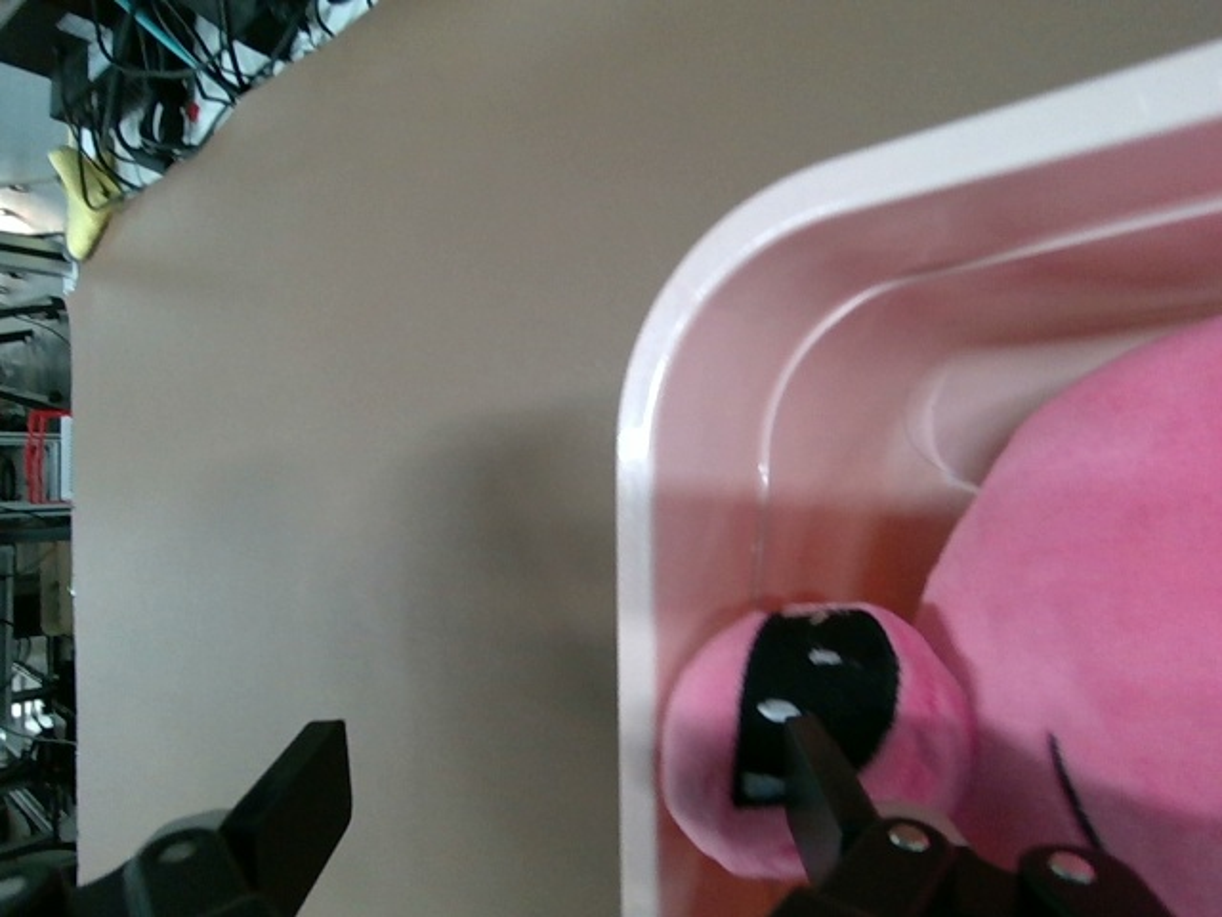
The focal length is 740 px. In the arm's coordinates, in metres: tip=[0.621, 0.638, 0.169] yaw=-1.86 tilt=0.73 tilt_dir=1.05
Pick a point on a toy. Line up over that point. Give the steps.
Toy: at (1041, 707)
Spot straight below the gripper: (622, 710)
Error right in the image: about 0.080 m
Error up in the image: about 0.002 m
Image right, in the arm's axes = (cos(yaw), sin(yaw)) = (cos(-1.86), sin(-1.86)) = (-0.285, -0.958)
Image up, in the arm's axes = (-sin(yaw), cos(yaw)) = (0.958, -0.285)
Move = error right * image right + error up * image up = 0.080 * (-0.285, -0.958) + 0.002 * (0.958, -0.285) = (-0.021, -0.077) m
Target = tip + move = (0.621, 0.638) + (-0.021, -0.077) = (0.600, 0.561) m
Length of the move = sqrt((-0.021)^2 + (-0.077)^2) = 0.080 m
Lined up to begin with (within 0.02 m)? 0.080 >= 0.02, so no
